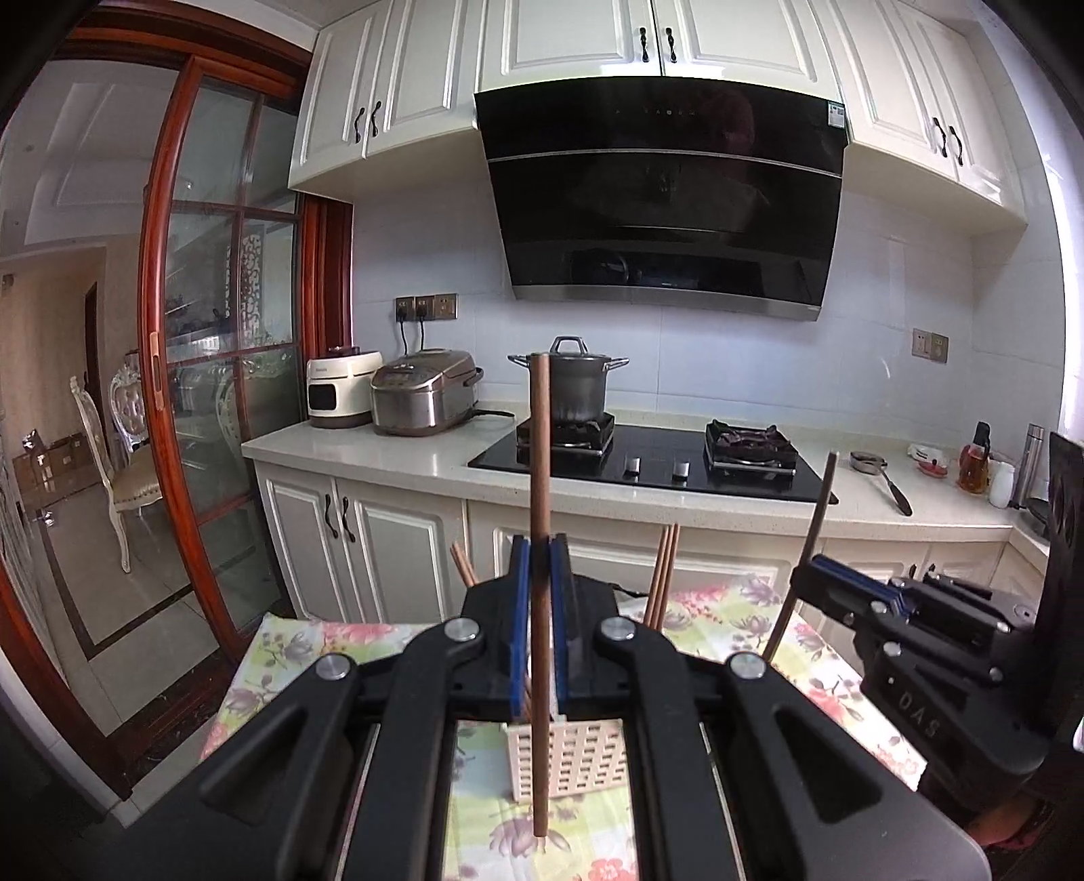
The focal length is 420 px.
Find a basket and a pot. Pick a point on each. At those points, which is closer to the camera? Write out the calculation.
Basket: pixel (585, 751), depth ≈ 26.5 cm
Pot: pixel (577, 374), depth ≈ 95.3 cm
Compare the depths: 26.5 < 95.3
Closer to the camera: basket
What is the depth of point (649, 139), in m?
0.773
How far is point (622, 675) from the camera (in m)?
0.068
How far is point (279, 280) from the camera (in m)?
1.271
